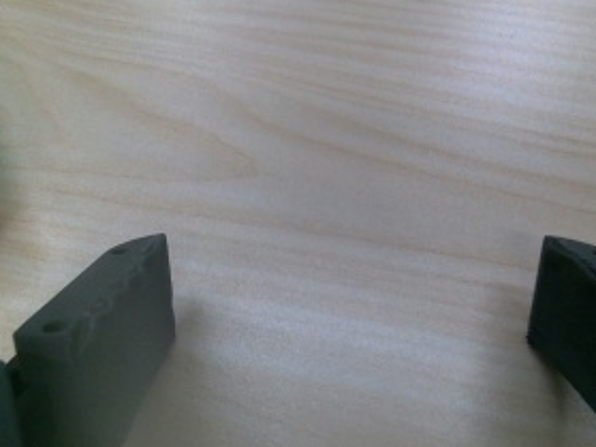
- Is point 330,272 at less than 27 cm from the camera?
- Yes
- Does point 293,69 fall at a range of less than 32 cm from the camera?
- Yes
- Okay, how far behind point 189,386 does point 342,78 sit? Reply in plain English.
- I'd say 4.5 cm.
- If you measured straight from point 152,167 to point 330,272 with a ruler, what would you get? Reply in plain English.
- Approximately 5.7 cm.
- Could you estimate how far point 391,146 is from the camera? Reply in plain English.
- I'd say 13.0 cm.
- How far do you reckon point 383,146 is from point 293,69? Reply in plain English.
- approx 4.0 cm
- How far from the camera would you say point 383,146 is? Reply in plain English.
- Maybe 13.0 cm.
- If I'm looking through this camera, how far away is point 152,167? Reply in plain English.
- 12.7 cm or so.
